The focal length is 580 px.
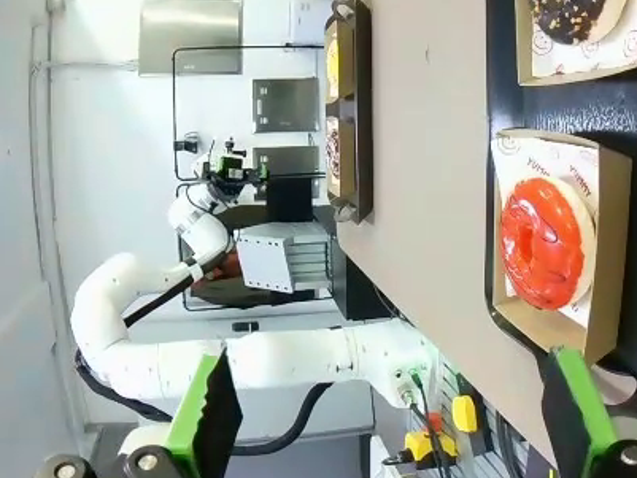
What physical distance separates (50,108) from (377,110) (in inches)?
148.20

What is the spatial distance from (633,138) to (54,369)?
4242mm

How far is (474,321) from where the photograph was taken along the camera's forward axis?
57.8 cm

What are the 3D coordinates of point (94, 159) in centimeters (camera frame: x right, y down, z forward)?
(-168.6, -57.1, 407.3)

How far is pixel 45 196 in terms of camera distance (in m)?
3.82

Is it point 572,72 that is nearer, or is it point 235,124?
point 572,72

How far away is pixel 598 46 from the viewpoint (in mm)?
302

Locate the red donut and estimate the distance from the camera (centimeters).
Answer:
(547, 235), 36.0 centimeters

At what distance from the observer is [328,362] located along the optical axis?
1101mm

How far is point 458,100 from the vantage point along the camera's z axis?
57.9cm

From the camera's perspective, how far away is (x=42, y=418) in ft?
11.41

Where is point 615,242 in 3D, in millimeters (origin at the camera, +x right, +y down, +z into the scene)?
(180, 4, 318)

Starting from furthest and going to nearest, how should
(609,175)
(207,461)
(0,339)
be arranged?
(0,339) > (609,175) > (207,461)

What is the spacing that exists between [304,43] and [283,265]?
2.57 metres

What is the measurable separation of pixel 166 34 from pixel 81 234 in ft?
5.34

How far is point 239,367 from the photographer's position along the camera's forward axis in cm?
105.5

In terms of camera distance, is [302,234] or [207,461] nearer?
[207,461]

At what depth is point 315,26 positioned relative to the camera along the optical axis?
13.883 feet
